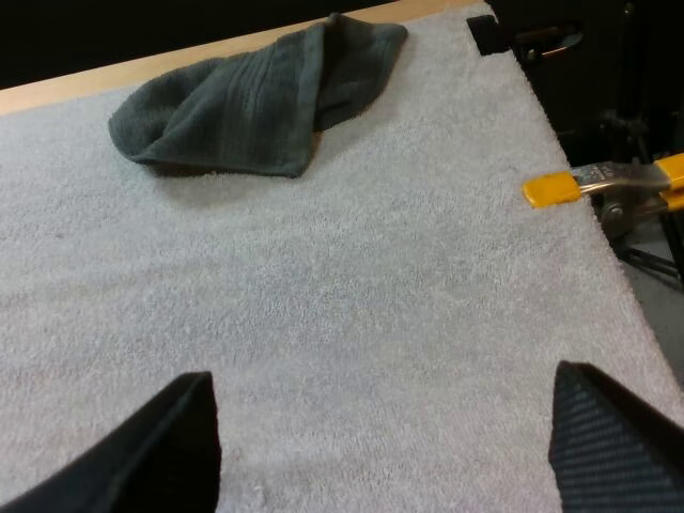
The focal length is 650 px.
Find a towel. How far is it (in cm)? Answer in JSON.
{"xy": [243, 112], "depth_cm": 52.7}
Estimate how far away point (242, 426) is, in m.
0.38
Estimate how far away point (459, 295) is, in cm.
41.6
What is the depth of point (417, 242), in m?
0.45
